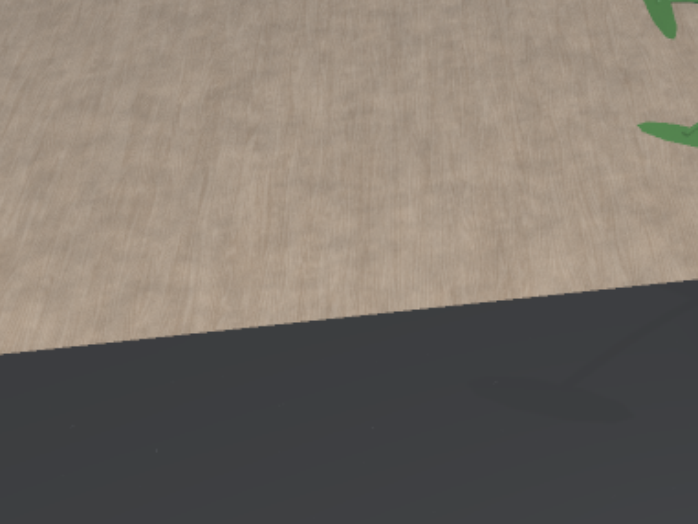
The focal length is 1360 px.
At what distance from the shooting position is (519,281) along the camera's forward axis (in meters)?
2.047

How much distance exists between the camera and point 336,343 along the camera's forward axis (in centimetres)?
102.9

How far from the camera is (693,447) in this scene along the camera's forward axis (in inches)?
34.91

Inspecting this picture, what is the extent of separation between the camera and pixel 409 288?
2.075 m

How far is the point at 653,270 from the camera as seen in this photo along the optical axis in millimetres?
2017

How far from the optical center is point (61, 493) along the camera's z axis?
0.949 meters
